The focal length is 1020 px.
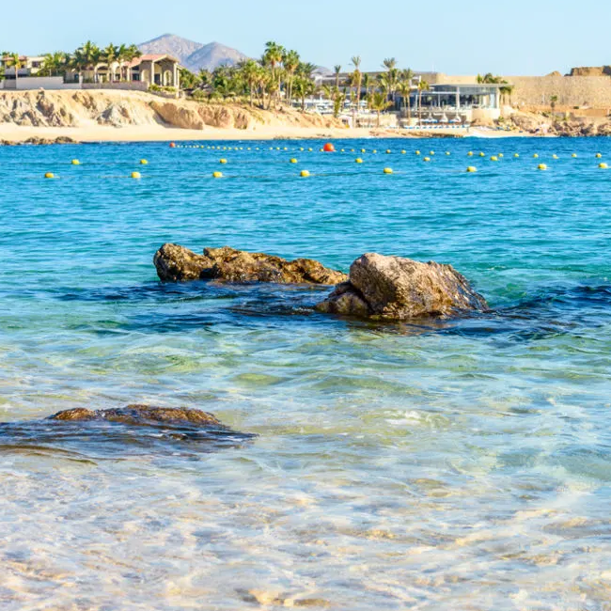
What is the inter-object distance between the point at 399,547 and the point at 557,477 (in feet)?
5.49

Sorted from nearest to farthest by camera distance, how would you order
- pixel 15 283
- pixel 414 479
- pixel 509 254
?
pixel 414 479
pixel 15 283
pixel 509 254

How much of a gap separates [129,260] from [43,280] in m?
2.74

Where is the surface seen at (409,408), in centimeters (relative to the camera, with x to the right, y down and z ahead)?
(85, 84, 835)

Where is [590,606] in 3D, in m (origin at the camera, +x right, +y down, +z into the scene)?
(1.32, 1.39, 4.72)

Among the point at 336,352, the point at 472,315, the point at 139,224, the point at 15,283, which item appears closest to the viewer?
the point at 336,352

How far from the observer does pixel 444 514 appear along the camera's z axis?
5.93 m

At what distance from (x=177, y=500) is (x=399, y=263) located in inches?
267

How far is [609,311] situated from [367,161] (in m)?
60.1

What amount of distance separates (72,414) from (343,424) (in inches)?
81.7

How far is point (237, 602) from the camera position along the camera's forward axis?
15.6 ft

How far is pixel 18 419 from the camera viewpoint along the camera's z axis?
8060 millimetres

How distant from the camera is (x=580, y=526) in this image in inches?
226

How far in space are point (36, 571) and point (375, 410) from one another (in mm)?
3824

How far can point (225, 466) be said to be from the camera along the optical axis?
6777mm

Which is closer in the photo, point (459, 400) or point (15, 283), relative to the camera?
point (459, 400)

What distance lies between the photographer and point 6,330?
11.9 meters

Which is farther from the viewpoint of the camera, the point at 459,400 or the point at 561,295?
the point at 561,295

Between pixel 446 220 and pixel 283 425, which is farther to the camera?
pixel 446 220

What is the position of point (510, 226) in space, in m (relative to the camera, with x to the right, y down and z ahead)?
(4.94, -1.91, 24.45)

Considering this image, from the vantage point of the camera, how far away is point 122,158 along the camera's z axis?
2950 inches

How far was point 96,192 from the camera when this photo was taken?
39092 mm

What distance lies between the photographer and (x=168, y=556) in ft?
17.2
